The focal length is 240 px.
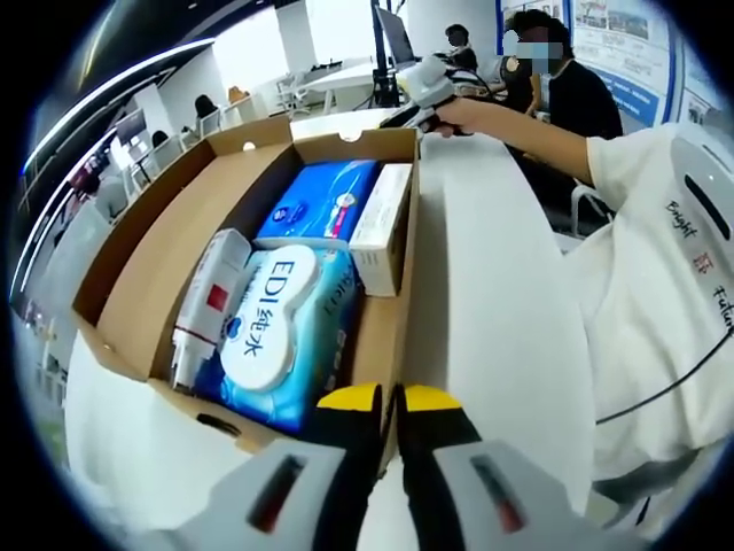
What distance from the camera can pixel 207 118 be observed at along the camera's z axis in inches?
77.10

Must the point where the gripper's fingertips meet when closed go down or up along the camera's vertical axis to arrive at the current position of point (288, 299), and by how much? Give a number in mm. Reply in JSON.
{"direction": "up", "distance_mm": 38}

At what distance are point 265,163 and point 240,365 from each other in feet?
0.672

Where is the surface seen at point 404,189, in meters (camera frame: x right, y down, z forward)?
(0.017, -0.076, 0.195)

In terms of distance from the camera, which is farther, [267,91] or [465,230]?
[267,91]

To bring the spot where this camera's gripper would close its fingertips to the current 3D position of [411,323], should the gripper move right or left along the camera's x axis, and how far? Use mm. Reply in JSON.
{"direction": "right", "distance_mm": 25}

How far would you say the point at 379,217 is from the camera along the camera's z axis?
0.177 m

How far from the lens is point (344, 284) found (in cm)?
18.1

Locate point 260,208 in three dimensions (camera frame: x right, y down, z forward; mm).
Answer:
(-123, -71, 211)

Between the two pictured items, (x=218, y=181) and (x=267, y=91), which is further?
(x=267, y=91)

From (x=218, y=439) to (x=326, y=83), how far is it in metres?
2.163

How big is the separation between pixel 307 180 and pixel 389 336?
0.600ft

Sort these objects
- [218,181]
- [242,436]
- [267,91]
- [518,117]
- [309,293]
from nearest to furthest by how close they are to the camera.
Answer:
[242,436] → [309,293] → [218,181] → [518,117] → [267,91]

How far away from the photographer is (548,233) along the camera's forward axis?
0.247 meters

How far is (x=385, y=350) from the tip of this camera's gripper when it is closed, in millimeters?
60

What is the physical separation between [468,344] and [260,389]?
0.516 ft

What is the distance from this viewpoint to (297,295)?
0.152 metres

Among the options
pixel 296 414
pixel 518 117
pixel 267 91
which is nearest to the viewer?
pixel 296 414

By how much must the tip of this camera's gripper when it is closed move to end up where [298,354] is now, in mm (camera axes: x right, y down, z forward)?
(-49, -5, 11)

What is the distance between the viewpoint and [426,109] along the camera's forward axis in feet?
0.984

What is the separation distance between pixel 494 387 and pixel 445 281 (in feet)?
0.349

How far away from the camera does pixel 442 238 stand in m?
0.256

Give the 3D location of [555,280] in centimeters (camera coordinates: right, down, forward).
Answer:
(18.0, 0.1, 20.8)

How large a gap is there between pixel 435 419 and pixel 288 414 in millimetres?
90

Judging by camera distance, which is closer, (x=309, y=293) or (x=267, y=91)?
(x=309, y=293)

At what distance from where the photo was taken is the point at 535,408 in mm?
145

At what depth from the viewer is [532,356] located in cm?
17.0
